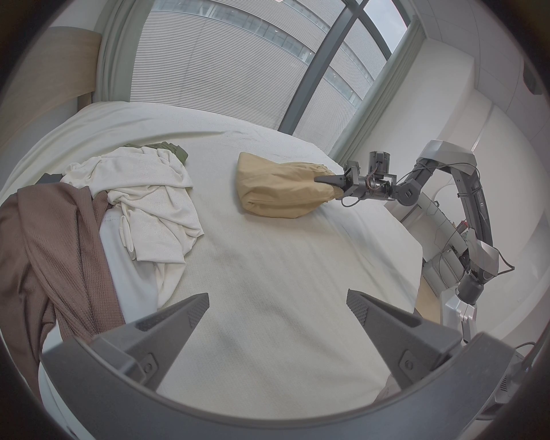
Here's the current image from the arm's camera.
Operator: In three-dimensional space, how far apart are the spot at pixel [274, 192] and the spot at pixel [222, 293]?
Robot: 0.197 metres
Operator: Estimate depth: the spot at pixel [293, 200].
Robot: 0.300 metres
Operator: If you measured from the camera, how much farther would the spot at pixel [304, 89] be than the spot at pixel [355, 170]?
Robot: 0.753 metres
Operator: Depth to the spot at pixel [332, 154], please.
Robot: 1.696 metres
